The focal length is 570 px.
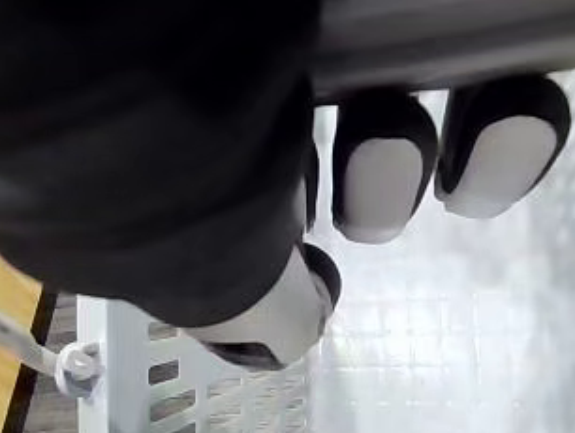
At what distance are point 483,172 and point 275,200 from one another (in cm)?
4.3

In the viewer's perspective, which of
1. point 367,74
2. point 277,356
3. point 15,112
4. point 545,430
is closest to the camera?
point 15,112

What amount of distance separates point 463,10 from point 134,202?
42 millimetres

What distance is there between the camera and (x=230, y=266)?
7.3 cm

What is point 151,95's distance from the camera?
0.167ft

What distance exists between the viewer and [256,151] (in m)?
0.062

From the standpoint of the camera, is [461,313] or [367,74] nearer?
[367,74]

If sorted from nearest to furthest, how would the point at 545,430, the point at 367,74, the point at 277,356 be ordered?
the point at 367,74
the point at 277,356
the point at 545,430

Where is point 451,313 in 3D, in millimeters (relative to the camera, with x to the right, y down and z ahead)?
(100, 59, 345)

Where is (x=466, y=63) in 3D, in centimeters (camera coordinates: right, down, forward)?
(2.2, -1.9, 7.3)

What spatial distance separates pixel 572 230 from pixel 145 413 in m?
0.253

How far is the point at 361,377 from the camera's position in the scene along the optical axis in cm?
35.4

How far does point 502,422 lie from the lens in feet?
1.083

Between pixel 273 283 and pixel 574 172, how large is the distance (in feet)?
0.973

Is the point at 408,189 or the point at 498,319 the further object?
the point at 498,319

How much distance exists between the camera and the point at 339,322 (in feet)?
1.177

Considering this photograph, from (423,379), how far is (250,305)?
288 millimetres

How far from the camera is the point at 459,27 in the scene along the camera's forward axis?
6.7cm

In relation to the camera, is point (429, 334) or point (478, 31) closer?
point (478, 31)

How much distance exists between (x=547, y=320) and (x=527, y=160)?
0.896 ft

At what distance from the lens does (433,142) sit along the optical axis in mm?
88

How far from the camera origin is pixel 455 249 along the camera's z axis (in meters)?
0.346

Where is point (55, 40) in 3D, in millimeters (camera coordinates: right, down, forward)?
(-18, -14, 45)
